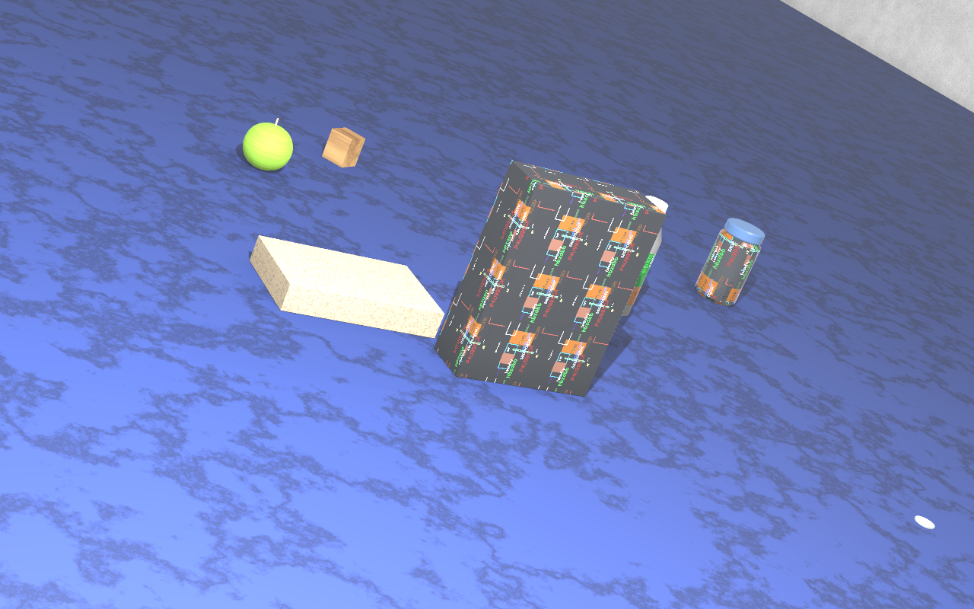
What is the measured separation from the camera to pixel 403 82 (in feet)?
8.833

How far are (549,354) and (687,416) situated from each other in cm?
20.6

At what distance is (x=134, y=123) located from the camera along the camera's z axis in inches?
77.07

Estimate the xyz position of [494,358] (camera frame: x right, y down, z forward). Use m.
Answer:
(0.008, 0.054, 1.630)

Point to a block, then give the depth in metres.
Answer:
(343, 147), 2.114 metres

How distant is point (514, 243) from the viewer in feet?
5.159

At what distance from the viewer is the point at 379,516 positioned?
4.250 feet

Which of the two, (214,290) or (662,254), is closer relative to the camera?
(214,290)

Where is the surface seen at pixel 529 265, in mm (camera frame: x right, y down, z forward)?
(42, -39, 1592)

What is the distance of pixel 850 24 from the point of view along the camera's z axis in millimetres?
6100

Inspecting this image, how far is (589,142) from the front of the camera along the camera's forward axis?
2816mm

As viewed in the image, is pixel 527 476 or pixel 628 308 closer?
pixel 527 476

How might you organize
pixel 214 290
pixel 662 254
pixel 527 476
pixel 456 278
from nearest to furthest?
pixel 527 476 → pixel 214 290 → pixel 456 278 → pixel 662 254

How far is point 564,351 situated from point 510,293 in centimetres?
10.4

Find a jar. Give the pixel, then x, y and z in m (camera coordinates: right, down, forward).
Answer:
(730,262), at (0.329, -0.057, 2.186)

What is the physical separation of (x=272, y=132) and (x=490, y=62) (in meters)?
1.219

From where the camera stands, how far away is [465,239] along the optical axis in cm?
204.3

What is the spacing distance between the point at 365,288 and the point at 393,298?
0.030 metres

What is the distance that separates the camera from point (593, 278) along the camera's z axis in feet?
5.361
